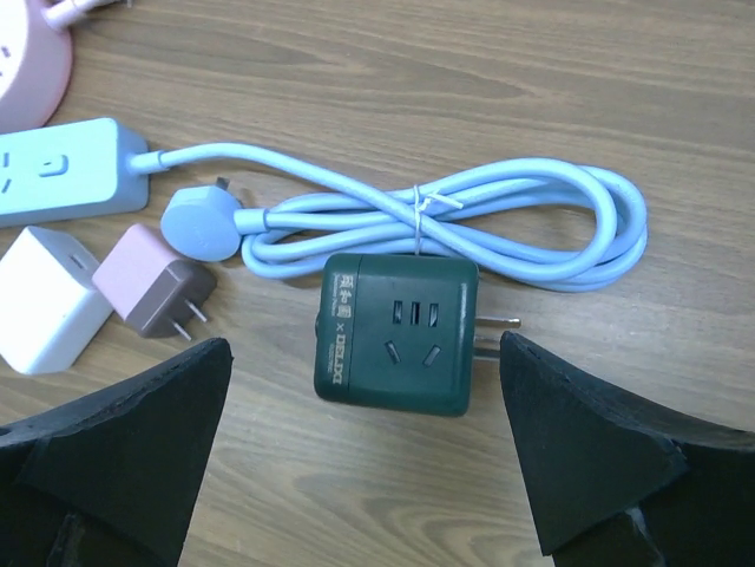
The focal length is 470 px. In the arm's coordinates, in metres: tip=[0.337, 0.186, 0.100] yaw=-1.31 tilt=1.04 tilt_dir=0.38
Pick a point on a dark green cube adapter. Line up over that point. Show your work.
Dark green cube adapter: pixel (394, 327)
Spot straight below the gripper: (373, 348)
Error right in the image: about 0.008 m
Error up in the image: about 0.006 m
Image right, in the arm's axes = (cos(yaw), sin(yaw)) = (cos(-1.31), sin(-1.31)) = (0.258, -0.966)
Image up, in the arm's axes = (-sin(yaw), cos(yaw)) = (0.966, 0.258)
Move = error right * image right + error up * image up = 0.008 * (0.258, -0.966) + 0.006 * (0.966, 0.258) = (0.008, -0.006) m
Goal = tip + move = (0.337, 0.186) + (0.008, -0.006) = (0.345, 0.180) m
Length of the move = sqrt(0.008^2 + (-0.006)^2) = 0.010 m
Lined up before the move (within 0.02 m)? 0.010 < 0.02, so yes
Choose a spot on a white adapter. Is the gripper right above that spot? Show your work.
White adapter: pixel (53, 310)
Spot straight below the gripper: (373, 348)
Error right in the image: about -0.167 m
Error up in the image: about 0.022 m
Image right, in the arm's axes = (cos(yaw), sin(yaw)) = (cos(-1.31), sin(-1.31)) = (0.258, -0.966)
Image up, in the arm's axes = (-sin(yaw), cos(yaw)) = (0.966, 0.258)
Move = error right * image right + error up * image up = -0.167 * (0.258, -0.966) + 0.022 * (0.966, 0.258) = (-0.022, 0.167) m
Goal = tip + move = (0.337, 0.186) + (-0.022, 0.167) = (0.315, 0.353) m
Length of the move = sqrt((-0.022)^2 + 0.167^2) = 0.168 m
Lined up (within 0.02 m)? 0.168 >= 0.02, so no
